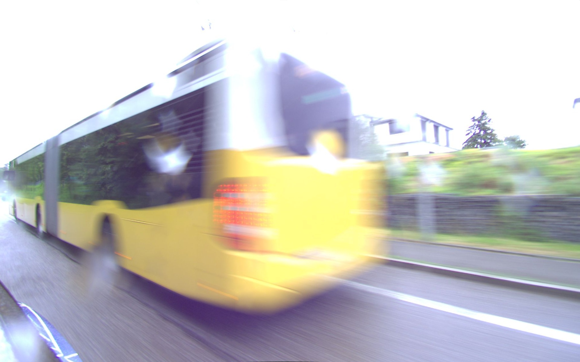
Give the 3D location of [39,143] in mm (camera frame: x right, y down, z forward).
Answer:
(-7217, -1047, 8851)

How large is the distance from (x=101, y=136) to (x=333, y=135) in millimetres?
4923

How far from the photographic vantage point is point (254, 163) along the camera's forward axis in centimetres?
243

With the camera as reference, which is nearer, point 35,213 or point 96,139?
point 96,139

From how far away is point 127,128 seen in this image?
4518 millimetres

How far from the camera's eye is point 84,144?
5.56 m

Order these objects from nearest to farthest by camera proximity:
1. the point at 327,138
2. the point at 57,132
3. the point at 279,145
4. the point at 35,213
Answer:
the point at 327,138 < the point at 279,145 < the point at 57,132 < the point at 35,213

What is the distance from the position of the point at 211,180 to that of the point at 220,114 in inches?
24.4

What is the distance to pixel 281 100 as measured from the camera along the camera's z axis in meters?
2.32

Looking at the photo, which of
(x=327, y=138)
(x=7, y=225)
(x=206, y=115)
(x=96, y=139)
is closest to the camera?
(x=327, y=138)

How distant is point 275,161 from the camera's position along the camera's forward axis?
2.26 metres

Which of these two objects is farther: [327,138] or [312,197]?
[312,197]

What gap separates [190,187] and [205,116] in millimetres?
722

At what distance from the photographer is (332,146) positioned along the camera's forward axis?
1960 mm

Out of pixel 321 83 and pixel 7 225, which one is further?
pixel 7 225

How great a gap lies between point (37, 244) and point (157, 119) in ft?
22.4

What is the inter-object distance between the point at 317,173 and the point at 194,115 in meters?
1.58

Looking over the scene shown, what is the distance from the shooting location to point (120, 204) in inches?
170

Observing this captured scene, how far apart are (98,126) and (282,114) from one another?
4202mm

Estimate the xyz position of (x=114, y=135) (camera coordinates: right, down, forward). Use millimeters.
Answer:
(-2703, -685, 4769)

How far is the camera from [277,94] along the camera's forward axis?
213 cm

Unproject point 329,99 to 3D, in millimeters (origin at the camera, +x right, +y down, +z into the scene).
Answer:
(272, -488, 1883)

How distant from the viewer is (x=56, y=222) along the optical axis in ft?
23.5
